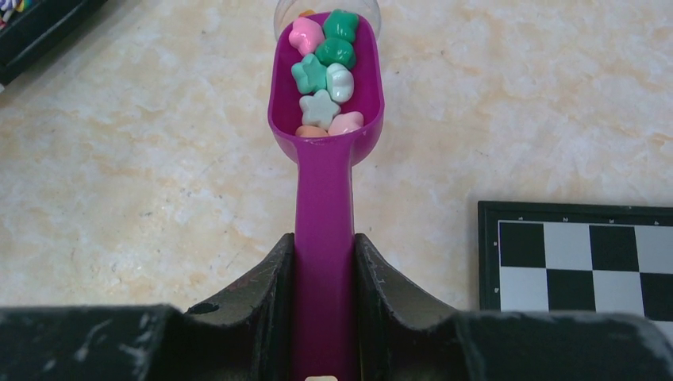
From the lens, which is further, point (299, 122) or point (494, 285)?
point (494, 285)

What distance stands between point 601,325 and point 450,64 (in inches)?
12.66

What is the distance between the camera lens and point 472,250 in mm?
288

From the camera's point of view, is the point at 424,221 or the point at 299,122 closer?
the point at 299,122

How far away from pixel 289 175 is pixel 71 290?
20.9 centimetres

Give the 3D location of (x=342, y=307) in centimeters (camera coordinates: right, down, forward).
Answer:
(0.2, 3.7, 11.1)

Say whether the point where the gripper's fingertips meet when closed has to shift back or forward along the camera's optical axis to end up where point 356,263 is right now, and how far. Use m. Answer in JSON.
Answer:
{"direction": "back", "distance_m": 0.028}

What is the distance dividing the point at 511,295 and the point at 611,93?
0.211 meters

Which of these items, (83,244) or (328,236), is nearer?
(328,236)

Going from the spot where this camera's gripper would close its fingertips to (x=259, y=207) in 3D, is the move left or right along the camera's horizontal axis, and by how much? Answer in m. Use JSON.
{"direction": "left", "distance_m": 0.063}

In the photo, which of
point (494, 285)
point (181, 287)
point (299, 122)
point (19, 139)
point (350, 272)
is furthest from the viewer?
point (19, 139)

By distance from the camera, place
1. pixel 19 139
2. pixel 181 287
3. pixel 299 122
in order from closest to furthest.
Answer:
pixel 299 122 < pixel 181 287 < pixel 19 139

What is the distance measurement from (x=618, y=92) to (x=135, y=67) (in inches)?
17.63

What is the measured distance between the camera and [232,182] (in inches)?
11.83

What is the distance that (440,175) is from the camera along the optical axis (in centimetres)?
29.9

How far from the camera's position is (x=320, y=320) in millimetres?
109

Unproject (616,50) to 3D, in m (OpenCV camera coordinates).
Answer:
(0.260, -0.133, 0.316)

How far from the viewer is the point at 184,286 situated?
0.287 meters

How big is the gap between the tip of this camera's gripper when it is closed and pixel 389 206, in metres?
0.154

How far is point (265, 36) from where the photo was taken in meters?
0.323

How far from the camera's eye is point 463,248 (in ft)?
0.944

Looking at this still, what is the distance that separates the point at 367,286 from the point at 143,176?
279mm

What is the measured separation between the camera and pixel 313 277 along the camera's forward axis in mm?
116

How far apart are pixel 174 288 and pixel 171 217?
2.38 inches

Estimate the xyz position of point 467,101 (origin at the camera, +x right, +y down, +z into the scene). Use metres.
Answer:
(0.118, -0.082, 0.310)

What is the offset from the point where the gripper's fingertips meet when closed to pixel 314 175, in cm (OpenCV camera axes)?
(-0.5, -2.8, -1.1)

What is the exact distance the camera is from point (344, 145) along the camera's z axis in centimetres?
14.6
